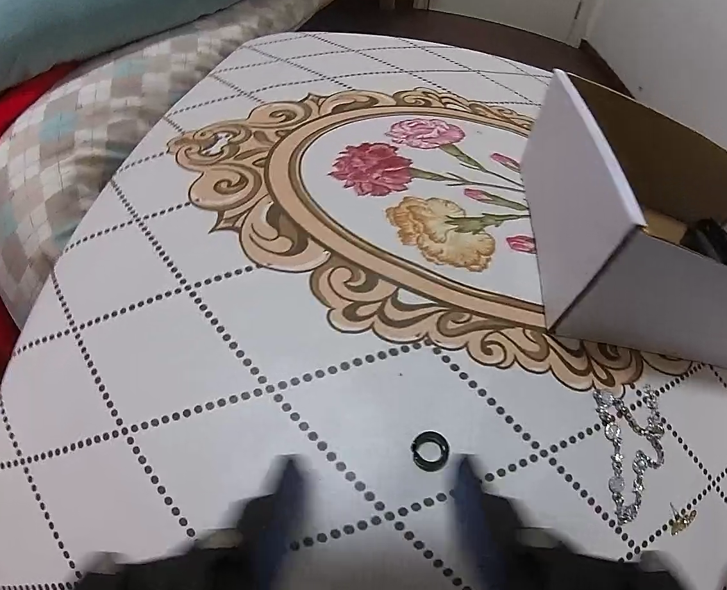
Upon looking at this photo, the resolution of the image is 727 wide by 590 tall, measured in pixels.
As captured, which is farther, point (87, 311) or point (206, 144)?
point (206, 144)

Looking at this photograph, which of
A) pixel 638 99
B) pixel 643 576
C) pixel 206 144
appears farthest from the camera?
pixel 638 99

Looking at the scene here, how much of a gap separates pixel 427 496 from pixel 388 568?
2.9 cm

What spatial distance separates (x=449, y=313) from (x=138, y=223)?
0.547 ft

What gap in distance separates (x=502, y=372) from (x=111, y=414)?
0.160 m

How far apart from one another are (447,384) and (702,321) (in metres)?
0.123

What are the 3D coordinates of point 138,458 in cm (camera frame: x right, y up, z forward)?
(-8.7, -5.8, 12.3)

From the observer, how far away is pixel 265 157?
0.706 feet

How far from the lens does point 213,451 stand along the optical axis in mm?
126

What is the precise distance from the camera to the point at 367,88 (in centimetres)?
26.6

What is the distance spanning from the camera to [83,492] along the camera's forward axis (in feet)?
0.368

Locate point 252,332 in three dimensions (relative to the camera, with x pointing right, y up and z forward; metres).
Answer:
(-0.045, -0.014, 0.153)

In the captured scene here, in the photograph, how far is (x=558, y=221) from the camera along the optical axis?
158mm

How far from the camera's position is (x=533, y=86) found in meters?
0.297

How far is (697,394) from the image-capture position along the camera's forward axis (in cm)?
14.4

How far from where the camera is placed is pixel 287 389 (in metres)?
0.141

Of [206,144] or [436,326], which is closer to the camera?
[436,326]

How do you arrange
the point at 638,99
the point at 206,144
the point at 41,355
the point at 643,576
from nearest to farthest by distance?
the point at 643,576
the point at 41,355
the point at 206,144
the point at 638,99

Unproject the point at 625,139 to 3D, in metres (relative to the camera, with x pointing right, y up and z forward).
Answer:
(0.150, 0.099, 0.182)

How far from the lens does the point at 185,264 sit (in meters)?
0.172

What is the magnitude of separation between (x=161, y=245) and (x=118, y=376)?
2.73 inches

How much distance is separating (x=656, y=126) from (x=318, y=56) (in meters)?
0.268

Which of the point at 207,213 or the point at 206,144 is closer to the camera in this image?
the point at 207,213
